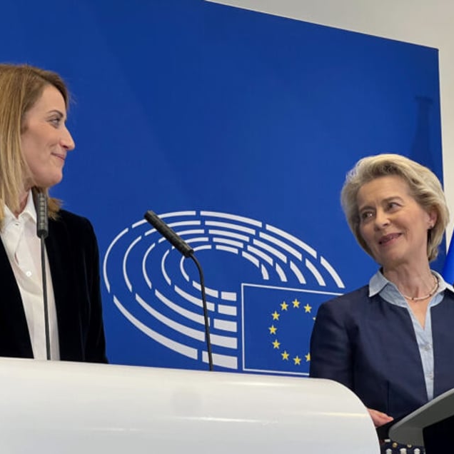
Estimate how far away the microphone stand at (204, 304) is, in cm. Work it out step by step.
Edge pixels: (193, 254), (213, 371)
Actual size across the line of sight ≈ 27.0 cm
Size in the image = √((213 − 193)² + (371 − 254)²) = 119 px
Focal length ≈ 1040 px
Depth = focal length × actual size ÷ size in the image = 1040 × 27.0 ÷ 119 = 236.0 cm
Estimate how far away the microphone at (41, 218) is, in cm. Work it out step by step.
Edge pixels: (40, 190), (43, 239)
Actual size across the line of sight ≈ 10.7 cm
Size in the image = √((43 − 40)² + (239 − 190)²) = 49 px
Depth = focal length × actual size ÷ size in the image = 1040 × 10.7 ÷ 49 = 227.1 cm
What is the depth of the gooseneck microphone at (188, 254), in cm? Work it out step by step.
Edge pixels: (145, 211), (213, 369)
Actual size across the line of sight ≈ 38.4 cm
Size in the image = √((213 − 145)² + (369 − 211)²) = 172 px
Depth = focal length × actual size ÷ size in the image = 1040 × 38.4 ÷ 172 = 232.2 cm
